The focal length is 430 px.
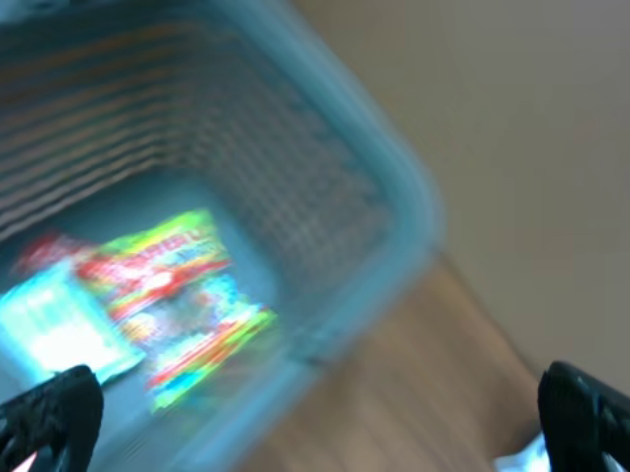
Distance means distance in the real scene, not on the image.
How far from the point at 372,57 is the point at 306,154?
11.19 inches

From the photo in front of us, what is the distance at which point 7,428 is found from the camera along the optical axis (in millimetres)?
67

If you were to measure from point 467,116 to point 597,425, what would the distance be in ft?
1.696

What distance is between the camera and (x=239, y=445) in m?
0.219

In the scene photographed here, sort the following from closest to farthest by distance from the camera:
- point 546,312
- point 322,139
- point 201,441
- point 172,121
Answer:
point 201,441 → point 322,139 → point 172,121 → point 546,312

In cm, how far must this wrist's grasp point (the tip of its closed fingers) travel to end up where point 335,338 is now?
16.7

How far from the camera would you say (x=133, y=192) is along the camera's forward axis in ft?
1.629

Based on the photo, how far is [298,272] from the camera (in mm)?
482

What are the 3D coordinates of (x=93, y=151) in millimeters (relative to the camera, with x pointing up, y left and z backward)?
(83, 216, -418)

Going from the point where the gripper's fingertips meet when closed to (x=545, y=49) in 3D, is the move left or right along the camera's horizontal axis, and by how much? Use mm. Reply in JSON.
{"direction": "right", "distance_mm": 237}

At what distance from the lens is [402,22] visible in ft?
1.749

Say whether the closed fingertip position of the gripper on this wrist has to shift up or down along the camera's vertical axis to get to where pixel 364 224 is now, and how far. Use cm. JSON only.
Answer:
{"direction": "up", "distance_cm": 4.4}

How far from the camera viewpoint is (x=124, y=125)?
420 mm

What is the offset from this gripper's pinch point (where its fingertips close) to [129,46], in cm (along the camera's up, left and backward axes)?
(18.7, 15.1, -25.0)

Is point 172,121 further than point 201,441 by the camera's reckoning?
Yes

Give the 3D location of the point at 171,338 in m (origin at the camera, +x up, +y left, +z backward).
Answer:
(-0.104, 0.144, -0.430)

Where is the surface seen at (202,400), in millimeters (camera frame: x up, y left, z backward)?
(-161, 109, -416)

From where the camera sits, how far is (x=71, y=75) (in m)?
0.330

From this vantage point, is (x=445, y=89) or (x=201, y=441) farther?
(x=445, y=89)

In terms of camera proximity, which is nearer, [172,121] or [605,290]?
[172,121]

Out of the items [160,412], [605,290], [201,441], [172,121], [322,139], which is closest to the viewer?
[201,441]

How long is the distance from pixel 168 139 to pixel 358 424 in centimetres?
41.1

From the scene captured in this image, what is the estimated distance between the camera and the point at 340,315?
265mm

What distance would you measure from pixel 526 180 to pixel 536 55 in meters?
0.147

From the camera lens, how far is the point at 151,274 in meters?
0.445

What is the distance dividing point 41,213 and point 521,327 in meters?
0.645

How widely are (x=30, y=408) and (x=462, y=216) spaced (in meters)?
0.612
